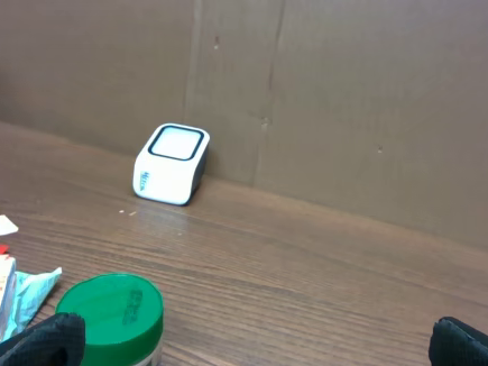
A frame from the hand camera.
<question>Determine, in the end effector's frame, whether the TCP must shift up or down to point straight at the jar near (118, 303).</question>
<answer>down</answer>
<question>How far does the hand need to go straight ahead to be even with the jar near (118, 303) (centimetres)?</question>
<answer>11.5</answer>
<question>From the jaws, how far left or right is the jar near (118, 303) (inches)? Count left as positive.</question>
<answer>3.6</answer>
